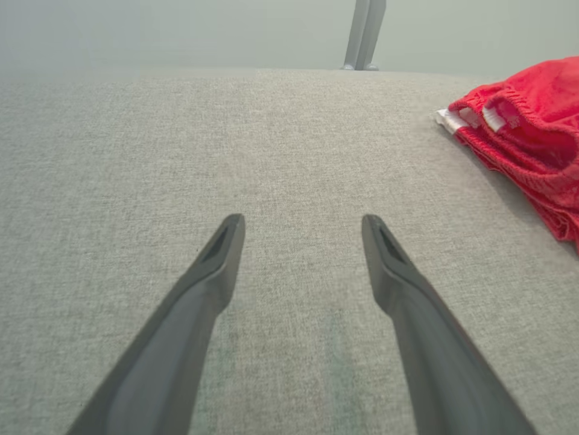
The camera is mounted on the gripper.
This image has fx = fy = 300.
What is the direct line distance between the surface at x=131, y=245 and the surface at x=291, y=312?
That's roughly 0.088 m.

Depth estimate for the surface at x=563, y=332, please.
Around 0.142 m.

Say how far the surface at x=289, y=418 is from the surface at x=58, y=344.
roughly 0.100 m

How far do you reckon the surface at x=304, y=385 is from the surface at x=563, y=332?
Looks like 0.135 m.

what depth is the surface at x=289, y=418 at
It's 0.114 m away.

